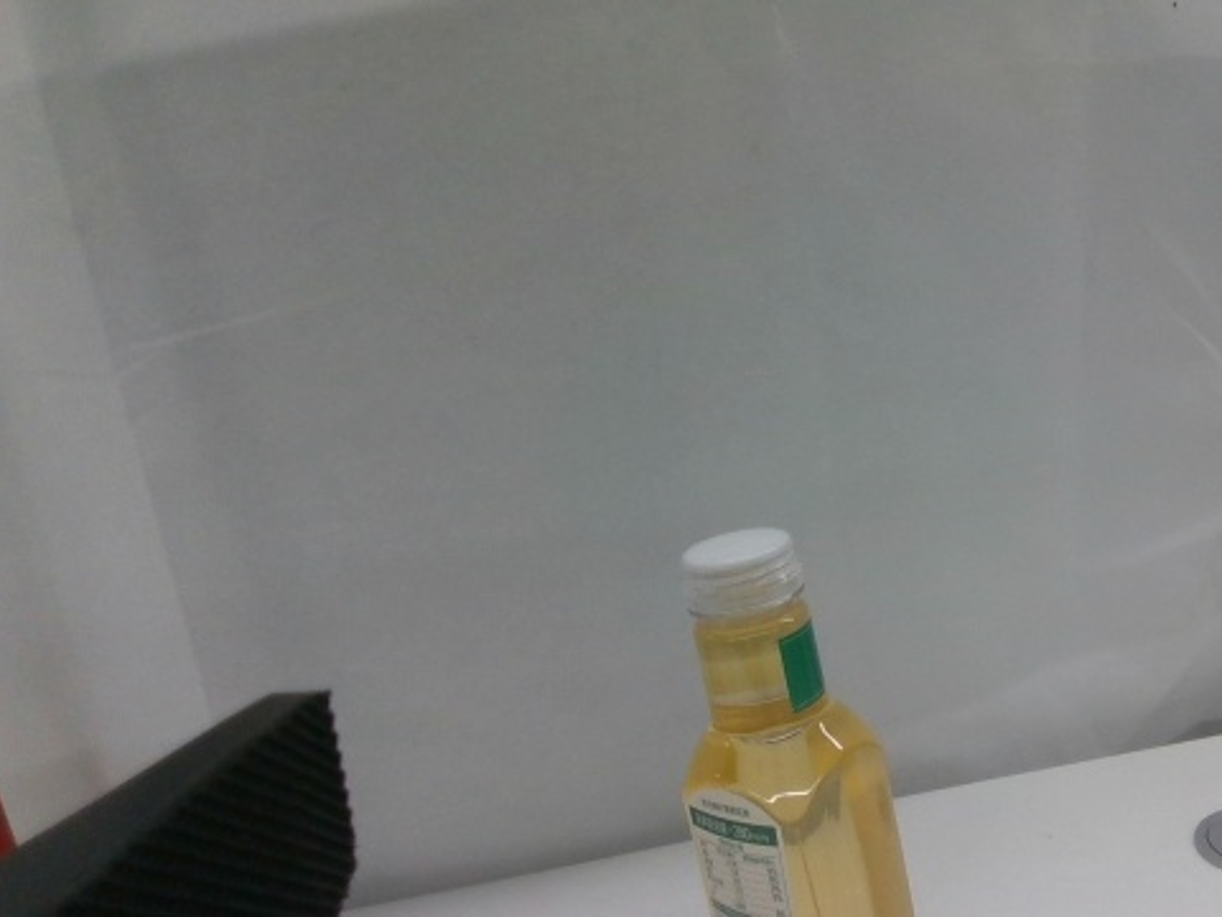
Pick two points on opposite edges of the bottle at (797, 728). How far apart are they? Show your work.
True size ≈ 5.4 cm
Edge pixels: (699, 746), (860, 717)
Size in pixels = √((860 − 699)² + (746 − 717)²) = 164 px
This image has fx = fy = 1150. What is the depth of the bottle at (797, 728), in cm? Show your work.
Distance from the camera = focal length × true size / size in pixels = 1150 × 5.4 / 164 = 37.9 cm
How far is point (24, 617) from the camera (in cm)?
56.3
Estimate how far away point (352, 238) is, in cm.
54.3
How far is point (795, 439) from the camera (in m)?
0.58
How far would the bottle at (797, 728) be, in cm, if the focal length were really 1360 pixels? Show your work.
Distance from the camera = focal length × true size / size in pixels = 1360 × 5.4 / 164 = 44.8 cm
